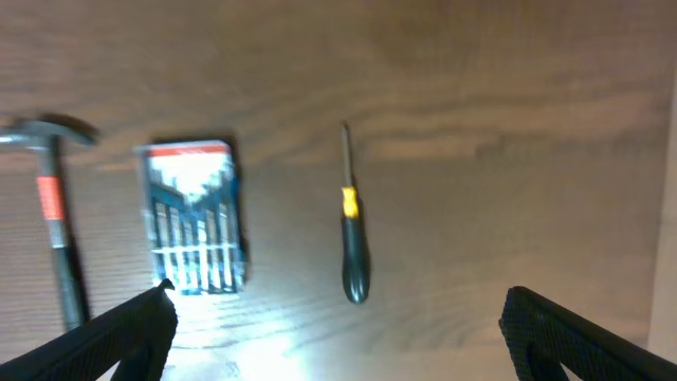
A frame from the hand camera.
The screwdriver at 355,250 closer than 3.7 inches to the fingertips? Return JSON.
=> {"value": false}
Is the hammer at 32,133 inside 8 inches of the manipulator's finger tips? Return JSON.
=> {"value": false}
